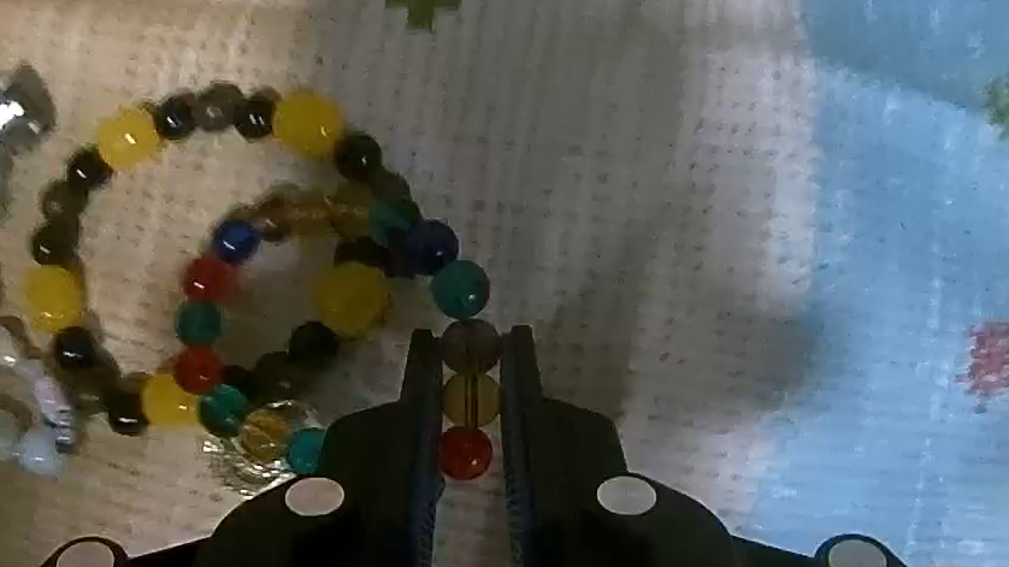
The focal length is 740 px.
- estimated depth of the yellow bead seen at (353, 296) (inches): 5
